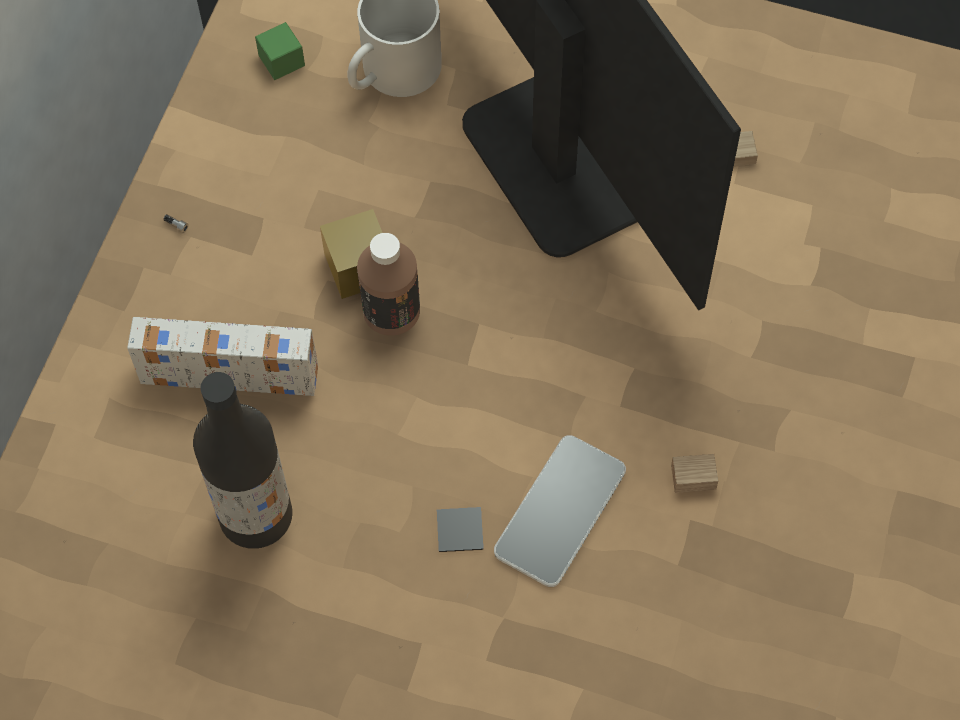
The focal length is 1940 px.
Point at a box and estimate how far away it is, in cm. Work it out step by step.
Location: (224, 351)
Edges: (128, 349), (317, 362)
Size in the image = sqrt((317 - 128)^2 + (362 - 349)^2) = 189 px
True size: about 19.4 cm
Depth = focal length * true size / size in the image = 1940 * 19.4 / 189 = 199.1 cm
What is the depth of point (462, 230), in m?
2.138
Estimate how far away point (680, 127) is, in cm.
180.7
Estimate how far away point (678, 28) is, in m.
2.256
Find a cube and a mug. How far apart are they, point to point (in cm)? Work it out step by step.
Cube: at (280, 51), depth: about 219.8 cm
Mug: at (398, 59), depth: about 215.1 cm
Offset across the image: about 13.7 cm
Depth offset = 219.8 - 215.1 = 4.7 cm
Distance = sqrt(offset across the image^2 + depth offset^2) = sqrt(13.7^2 + 4.7^2) = 14.5 cm
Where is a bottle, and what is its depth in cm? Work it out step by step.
Location: (389, 285)
Edges: (360, 287), (417, 281)
Size in the image = sqrt((417 - 360)^2 + (287 - 281)^2) = 57 px
True size: about 5.9 cm
Depth = focal length * true size / size in the image = 1940 * 5.9 / 57 = 200.8 cm
